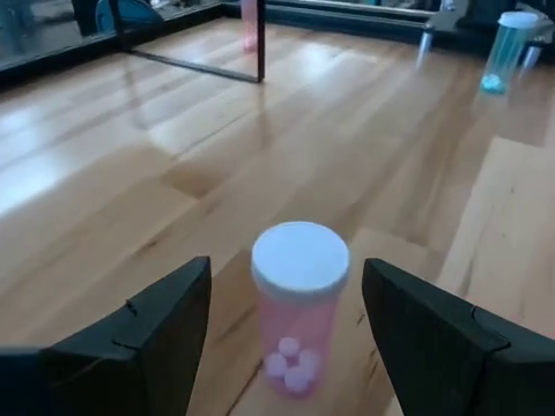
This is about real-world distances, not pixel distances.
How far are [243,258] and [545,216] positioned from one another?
0.17m

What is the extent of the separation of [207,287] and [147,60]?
0.39 m

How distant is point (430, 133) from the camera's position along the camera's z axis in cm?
28.2

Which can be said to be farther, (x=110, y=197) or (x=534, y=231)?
(x=110, y=197)

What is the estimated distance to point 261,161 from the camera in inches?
9.88

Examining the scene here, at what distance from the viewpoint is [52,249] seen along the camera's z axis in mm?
185

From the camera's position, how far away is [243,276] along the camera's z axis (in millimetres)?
173

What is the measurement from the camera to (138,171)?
24.0 cm

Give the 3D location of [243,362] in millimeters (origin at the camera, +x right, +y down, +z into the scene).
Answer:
(-13, 58, 140)

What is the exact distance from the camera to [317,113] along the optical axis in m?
0.31

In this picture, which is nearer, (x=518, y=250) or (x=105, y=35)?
(x=518, y=250)

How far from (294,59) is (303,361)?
367mm

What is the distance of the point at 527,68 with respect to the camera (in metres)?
0.39

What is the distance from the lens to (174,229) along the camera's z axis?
197 millimetres

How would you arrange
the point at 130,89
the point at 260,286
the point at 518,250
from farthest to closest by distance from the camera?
1. the point at 130,89
2. the point at 518,250
3. the point at 260,286

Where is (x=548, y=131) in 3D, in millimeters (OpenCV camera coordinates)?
(201, -57, 285)

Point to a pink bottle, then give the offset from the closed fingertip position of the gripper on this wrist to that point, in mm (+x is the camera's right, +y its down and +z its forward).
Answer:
[298, 305], offset (0, 4, -17)

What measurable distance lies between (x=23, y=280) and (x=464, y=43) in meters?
0.46
